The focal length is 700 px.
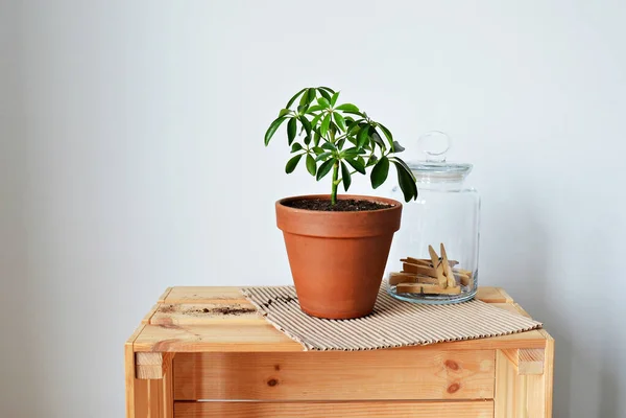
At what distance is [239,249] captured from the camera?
1.50 m

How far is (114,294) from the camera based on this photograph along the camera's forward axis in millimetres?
1499

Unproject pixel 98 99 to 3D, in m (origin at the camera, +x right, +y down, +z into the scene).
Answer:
(-0.45, -0.23, 1.45)

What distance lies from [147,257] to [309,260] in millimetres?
535

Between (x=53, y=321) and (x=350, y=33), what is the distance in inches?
34.5

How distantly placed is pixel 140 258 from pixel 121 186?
16cm

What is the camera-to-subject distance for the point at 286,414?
1.39 metres

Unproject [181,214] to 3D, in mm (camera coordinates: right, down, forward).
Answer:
(-281, 12, 1486)

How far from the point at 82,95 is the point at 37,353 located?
0.56 metres

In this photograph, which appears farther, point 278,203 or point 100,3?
point 100,3

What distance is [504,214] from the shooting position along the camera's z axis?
1.51 m

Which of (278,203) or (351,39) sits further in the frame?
(351,39)

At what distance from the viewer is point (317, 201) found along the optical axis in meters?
1.18

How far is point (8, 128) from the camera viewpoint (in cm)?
145

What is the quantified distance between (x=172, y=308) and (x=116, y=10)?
65 cm

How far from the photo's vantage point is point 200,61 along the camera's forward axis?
145 cm

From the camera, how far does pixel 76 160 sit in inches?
57.6

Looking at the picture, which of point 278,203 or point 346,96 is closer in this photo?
point 278,203

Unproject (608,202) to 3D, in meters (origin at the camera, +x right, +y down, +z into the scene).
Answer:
(0.64, -0.01, 1.50)

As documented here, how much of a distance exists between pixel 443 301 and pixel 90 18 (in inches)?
35.8

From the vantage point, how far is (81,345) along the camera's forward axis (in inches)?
59.2
